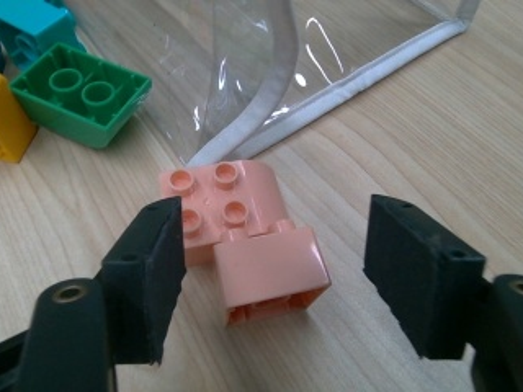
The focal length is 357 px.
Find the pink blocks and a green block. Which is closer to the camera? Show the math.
Pink blocks: pixel (244, 234), depth ≈ 12.1 cm
Green block: pixel (84, 93), depth ≈ 14.2 cm
Compare the depths: 12.1 < 14.2
Answer: pink blocks
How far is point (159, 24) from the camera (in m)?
0.20
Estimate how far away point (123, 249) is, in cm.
7.0
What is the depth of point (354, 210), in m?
0.15
